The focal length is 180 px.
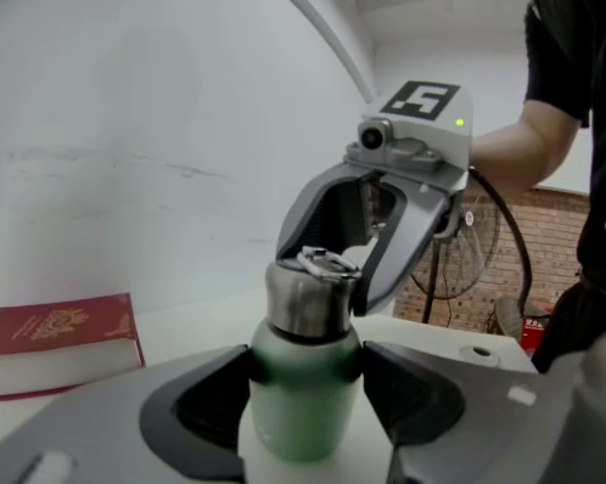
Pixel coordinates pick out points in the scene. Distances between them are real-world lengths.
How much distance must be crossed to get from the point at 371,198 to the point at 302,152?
1.852ft

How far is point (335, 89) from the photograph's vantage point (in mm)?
864

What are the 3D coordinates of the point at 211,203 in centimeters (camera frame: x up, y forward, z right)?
(8.8, 38.2, -20.4)

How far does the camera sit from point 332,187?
148 mm

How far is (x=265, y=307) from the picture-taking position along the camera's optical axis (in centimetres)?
37.9

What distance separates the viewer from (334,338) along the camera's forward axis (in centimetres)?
9.2

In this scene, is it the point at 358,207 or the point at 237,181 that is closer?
the point at 358,207

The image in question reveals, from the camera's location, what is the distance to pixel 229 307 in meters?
0.356

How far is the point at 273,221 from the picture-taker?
542mm

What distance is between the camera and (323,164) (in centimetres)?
77.1

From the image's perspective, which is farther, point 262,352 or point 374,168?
point 374,168

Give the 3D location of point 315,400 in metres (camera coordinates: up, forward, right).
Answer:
(-0.091, 0.083, 0.008)

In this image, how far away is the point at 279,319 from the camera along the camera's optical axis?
0.093 metres

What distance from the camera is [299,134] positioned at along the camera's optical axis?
63.1 cm

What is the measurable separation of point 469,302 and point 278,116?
6.033ft

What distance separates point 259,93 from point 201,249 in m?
0.484

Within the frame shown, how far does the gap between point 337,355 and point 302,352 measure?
2.1cm

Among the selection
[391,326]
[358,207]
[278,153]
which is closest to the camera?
[358,207]

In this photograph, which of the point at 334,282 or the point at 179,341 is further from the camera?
the point at 179,341

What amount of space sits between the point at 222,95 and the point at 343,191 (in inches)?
17.97

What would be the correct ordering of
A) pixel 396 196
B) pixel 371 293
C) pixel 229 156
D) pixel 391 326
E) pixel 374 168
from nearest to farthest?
pixel 371 293 → pixel 396 196 → pixel 374 168 → pixel 391 326 → pixel 229 156

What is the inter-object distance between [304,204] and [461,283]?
155.8 cm

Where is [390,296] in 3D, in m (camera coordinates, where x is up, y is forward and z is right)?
(-0.028, 0.088, 0.046)
